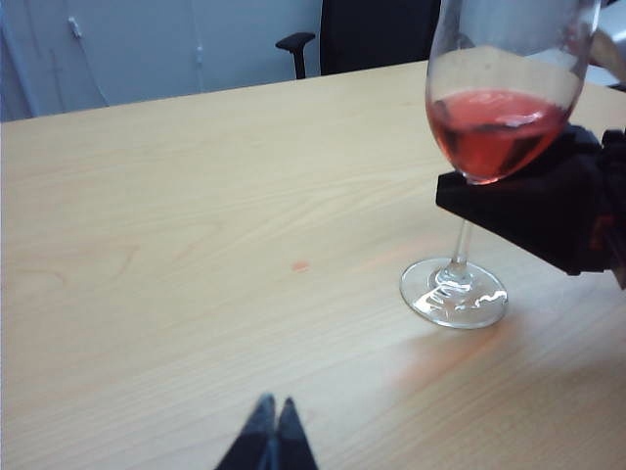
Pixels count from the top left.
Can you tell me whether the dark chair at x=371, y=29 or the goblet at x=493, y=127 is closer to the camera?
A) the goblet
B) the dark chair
A
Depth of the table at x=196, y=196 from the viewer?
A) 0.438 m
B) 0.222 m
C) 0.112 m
A
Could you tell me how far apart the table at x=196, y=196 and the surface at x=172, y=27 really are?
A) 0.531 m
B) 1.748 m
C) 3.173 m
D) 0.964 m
B
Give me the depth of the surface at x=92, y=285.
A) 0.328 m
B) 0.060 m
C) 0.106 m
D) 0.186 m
A
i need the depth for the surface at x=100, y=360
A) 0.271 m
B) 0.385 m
A
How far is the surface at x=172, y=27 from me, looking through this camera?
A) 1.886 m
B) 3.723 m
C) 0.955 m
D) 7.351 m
A
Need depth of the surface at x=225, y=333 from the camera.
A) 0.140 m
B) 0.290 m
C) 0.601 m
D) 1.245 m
B
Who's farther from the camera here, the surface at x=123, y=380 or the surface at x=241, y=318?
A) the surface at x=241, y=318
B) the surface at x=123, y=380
A
